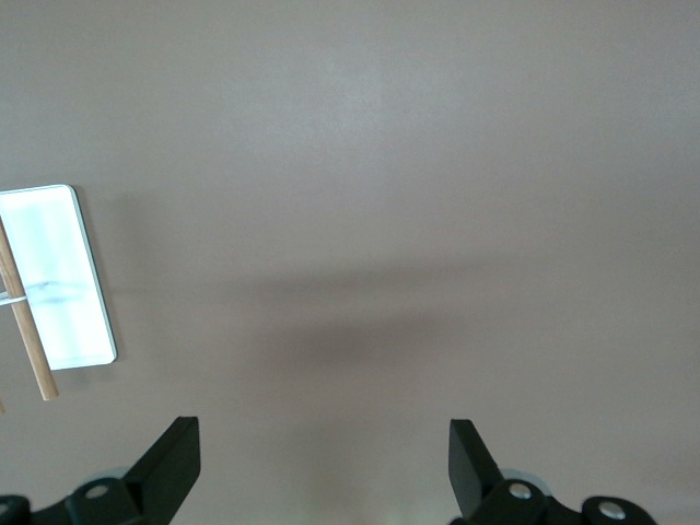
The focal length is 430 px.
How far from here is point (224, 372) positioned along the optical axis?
0.577 m

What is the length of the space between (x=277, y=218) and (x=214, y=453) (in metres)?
0.353

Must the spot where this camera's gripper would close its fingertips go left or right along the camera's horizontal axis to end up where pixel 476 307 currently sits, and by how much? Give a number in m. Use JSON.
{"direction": "right", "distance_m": 0.171}

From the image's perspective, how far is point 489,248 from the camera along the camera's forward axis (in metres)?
0.536

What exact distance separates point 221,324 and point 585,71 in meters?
0.544

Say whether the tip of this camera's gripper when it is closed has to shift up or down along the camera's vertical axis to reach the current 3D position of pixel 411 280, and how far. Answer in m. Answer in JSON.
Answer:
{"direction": "up", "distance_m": 0.045}

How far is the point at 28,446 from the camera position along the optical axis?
23.88 inches

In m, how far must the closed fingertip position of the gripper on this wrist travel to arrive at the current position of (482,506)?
0.077

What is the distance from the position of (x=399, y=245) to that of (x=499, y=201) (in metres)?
0.134

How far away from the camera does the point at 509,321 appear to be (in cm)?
55.7

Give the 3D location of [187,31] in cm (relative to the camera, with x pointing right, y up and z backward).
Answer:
(-19.1, 27.2, -48.4)

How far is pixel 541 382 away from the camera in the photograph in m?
0.575

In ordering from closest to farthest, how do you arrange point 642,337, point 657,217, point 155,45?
1. point 155,45
2. point 657,217
3. point 642,337

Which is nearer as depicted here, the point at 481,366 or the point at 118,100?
the point at 118,100

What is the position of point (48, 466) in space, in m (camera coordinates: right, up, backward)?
(-0.444, -0.291, -0.613)

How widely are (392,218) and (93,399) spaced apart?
48.5 centimetres

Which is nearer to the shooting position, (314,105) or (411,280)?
(314,105)

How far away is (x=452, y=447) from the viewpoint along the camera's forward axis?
0.145 metres

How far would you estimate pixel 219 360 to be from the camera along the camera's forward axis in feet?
1.883

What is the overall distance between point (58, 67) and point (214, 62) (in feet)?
0.608

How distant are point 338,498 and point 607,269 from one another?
491 mm

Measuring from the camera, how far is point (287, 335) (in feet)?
1.852

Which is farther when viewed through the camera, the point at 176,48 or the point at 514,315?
the point at 514,315

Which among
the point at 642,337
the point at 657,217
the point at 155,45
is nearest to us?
the point at 155,45

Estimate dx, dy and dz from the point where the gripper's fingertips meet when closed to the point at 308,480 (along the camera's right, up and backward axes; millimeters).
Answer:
(-54, -249, -450)

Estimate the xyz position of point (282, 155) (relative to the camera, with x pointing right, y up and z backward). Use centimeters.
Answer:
(-8.6, 13.5, -51.4)

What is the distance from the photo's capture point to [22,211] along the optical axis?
525mm
